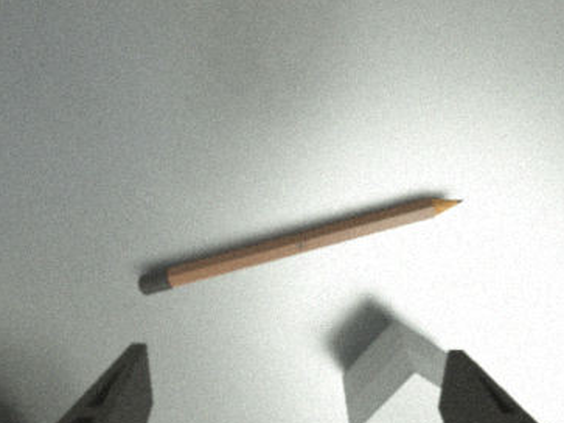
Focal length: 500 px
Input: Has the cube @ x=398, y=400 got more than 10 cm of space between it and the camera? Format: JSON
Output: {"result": true}
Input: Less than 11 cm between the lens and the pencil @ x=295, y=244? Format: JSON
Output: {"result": false}
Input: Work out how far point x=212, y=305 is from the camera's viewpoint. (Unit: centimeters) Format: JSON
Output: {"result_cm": 19.6}
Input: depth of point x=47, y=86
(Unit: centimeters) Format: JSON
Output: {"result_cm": 17.1}
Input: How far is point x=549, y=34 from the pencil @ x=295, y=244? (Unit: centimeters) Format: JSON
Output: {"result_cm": 10.5}
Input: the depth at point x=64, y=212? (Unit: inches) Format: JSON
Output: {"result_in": 7.3}
